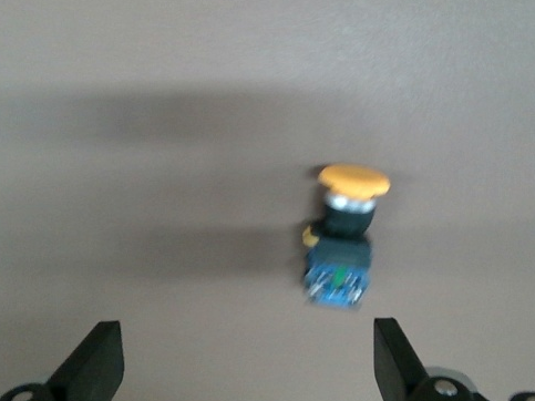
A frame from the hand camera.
pre-approach fingertip alignment for the button at pixel x=347, y=237 - 5cm right, 1cm up
jaw tips to the button at pixel x=347, y=237 forward along the approach axis - 8cm
